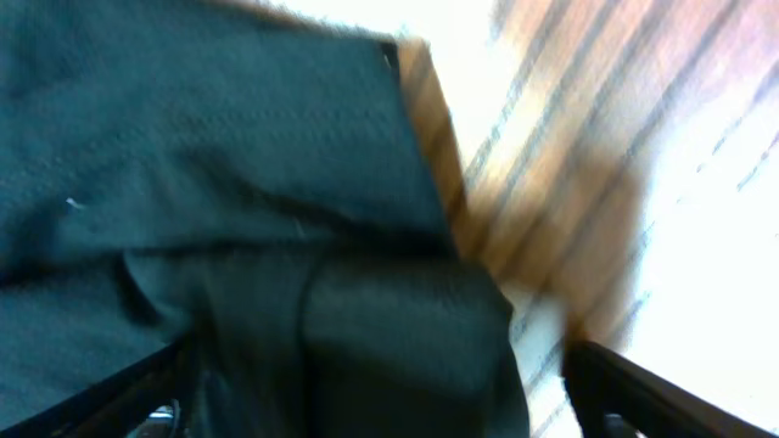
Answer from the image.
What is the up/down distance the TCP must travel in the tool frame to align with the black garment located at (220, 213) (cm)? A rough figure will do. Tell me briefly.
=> Looks like 4 centimeters up.
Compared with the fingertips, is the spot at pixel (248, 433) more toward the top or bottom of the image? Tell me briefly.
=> The spot at pixel (248, 433) is nearer the bottom of the image than the fingertips.
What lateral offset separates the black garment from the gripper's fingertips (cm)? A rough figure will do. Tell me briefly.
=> About 3 centimeters left, I think.
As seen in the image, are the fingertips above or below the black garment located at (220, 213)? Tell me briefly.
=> In the image, the fingertips are below the black garment located at (220, 213).
